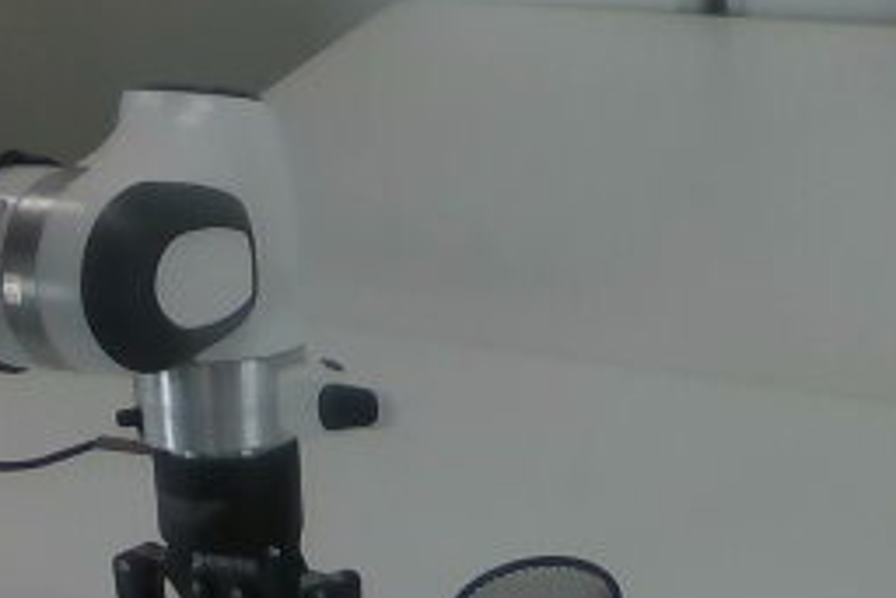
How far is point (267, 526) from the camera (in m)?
1.09
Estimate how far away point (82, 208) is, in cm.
95.5
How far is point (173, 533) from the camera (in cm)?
109.1
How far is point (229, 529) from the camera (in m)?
1.08
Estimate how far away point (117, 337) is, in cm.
96.3
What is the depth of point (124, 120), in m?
1.02
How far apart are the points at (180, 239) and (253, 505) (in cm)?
16.7
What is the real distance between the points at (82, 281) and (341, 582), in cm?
22.7
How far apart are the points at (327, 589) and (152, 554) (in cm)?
11.8
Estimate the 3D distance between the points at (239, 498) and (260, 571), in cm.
4.7
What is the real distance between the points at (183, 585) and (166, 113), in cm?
25.4
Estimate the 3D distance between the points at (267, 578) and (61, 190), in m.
0.24
